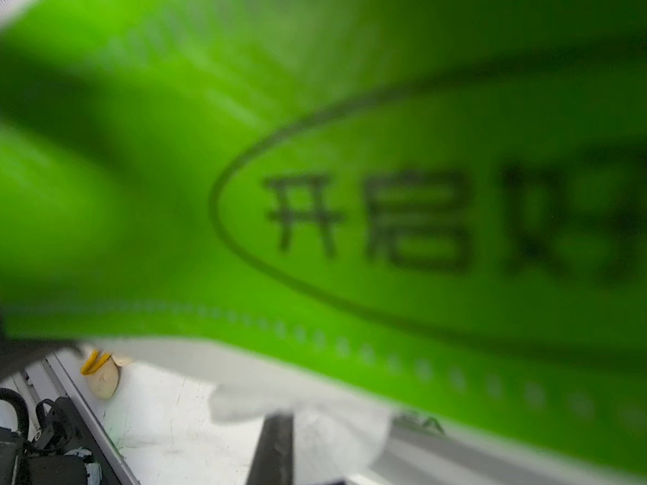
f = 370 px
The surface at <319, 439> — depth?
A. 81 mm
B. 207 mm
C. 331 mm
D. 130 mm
A

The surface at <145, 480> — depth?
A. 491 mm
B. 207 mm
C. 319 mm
C

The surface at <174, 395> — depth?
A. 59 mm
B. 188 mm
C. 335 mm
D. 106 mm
C

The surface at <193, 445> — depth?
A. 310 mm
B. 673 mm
A

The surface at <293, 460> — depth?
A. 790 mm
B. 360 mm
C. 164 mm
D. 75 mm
D

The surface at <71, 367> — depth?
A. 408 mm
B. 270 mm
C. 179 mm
A

